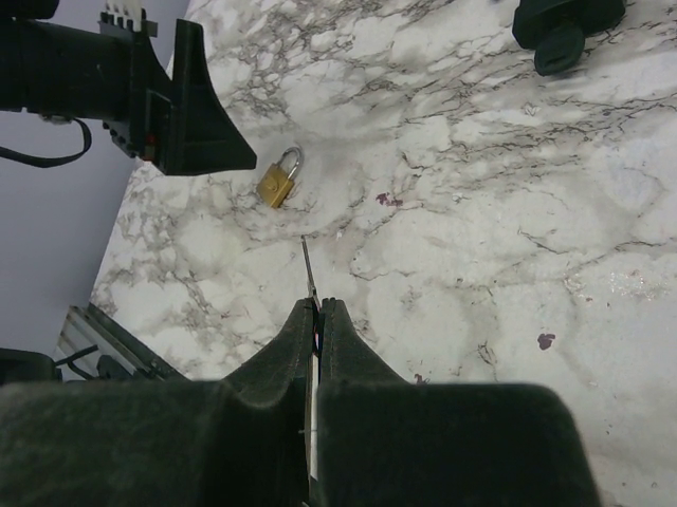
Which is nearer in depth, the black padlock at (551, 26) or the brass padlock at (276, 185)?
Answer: the black padlock
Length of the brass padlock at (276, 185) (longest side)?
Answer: 5.9 cm
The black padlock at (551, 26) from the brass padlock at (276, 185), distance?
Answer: 24.2 cm
